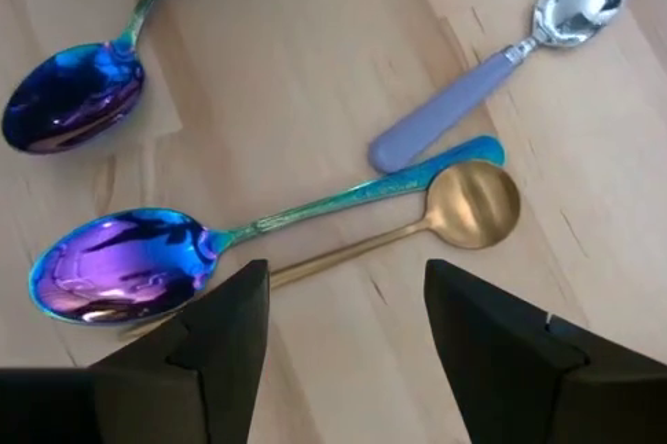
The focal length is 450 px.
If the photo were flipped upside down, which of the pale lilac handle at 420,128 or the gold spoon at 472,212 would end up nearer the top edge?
the gold spoon
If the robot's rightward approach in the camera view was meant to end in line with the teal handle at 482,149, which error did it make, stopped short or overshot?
stopped short
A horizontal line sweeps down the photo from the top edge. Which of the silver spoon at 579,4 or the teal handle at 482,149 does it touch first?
the silver spoon
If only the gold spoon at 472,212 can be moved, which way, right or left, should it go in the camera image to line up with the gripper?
left
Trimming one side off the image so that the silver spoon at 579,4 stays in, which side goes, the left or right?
left
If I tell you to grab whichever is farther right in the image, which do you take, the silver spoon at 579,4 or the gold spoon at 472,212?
the silver spoon
